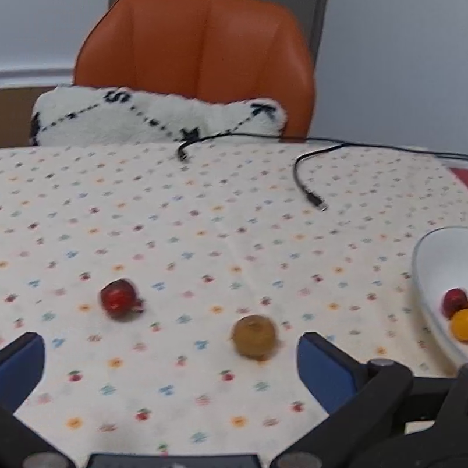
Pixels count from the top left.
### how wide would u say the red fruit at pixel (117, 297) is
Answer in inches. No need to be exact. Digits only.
1

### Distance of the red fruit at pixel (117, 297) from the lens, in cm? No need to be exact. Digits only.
27

